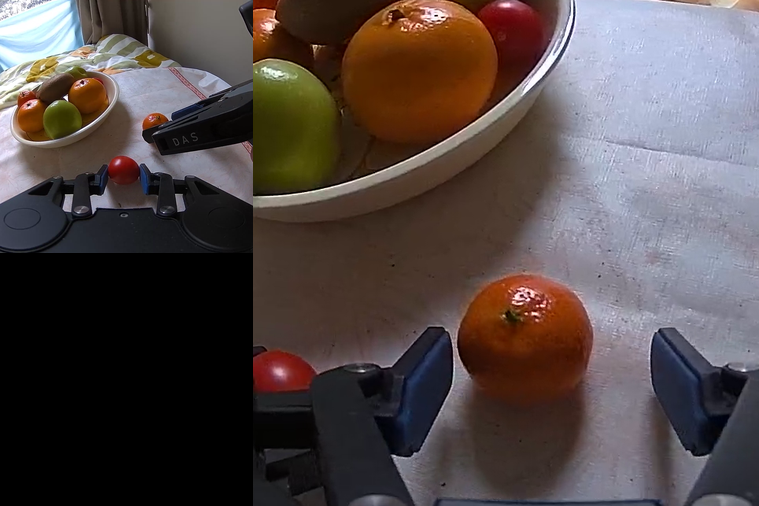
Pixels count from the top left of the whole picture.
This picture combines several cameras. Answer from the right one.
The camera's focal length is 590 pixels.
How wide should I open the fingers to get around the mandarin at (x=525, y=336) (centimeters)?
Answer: 3.6 cm
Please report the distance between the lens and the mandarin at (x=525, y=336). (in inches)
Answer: 5.8 in
